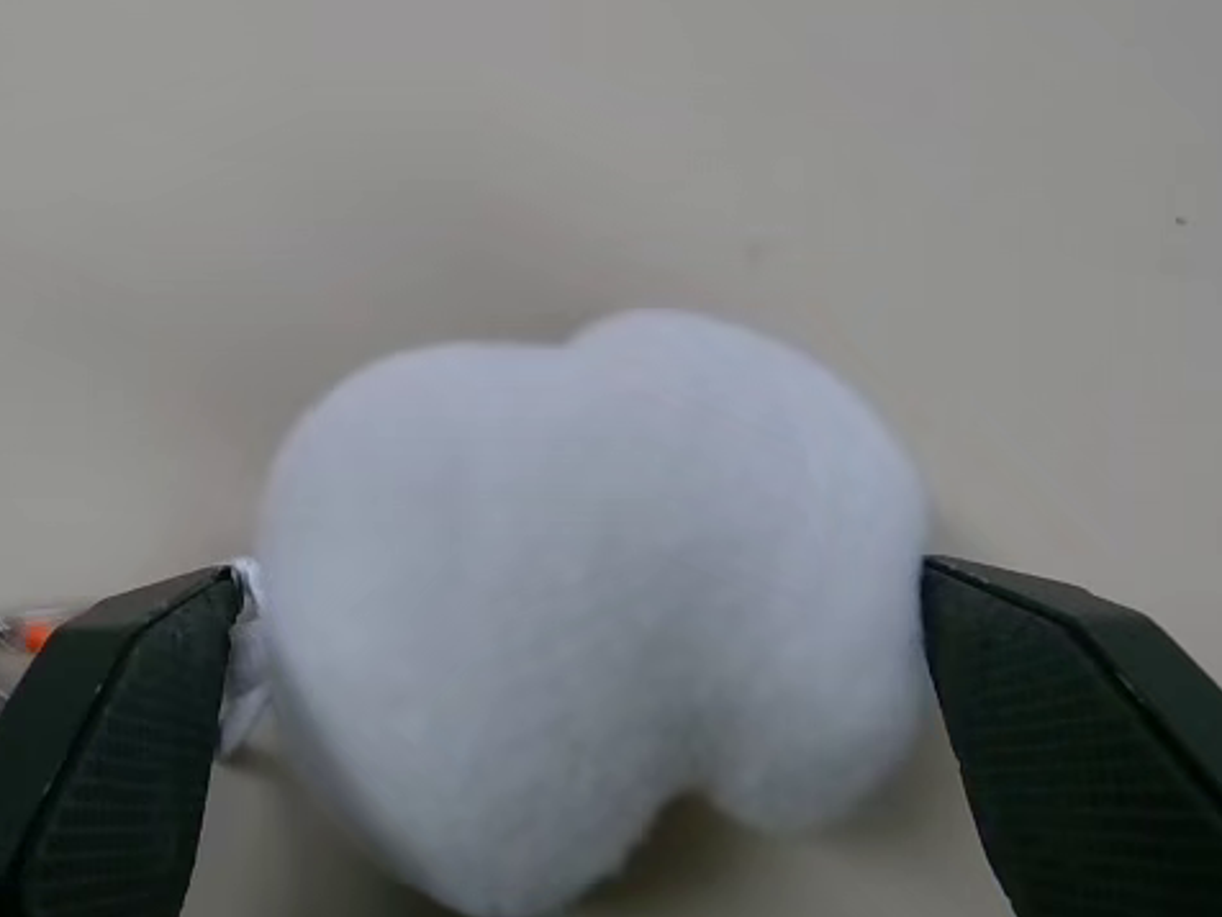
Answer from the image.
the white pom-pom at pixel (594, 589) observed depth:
85 mm
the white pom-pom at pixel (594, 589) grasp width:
60 mm
